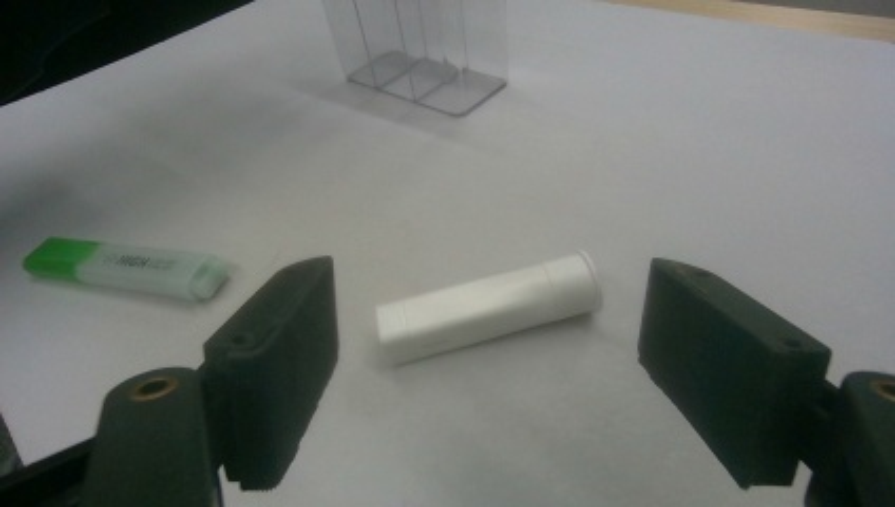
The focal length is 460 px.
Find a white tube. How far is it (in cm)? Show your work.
Position in the image: (486, 307)
Edge pixels: (379, 338), (597, 279)
Span in pixels = sqrt((597 - 379)**2 + (338 - 279)**2) = 226 px
Real span ~ 8.8 cm
Depth = focal length * real span / span in pixels = 460 * 8.8 / 226 = 17.9 cm
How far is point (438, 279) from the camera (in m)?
0.219
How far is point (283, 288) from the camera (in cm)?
8.5
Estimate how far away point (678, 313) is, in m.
0.086
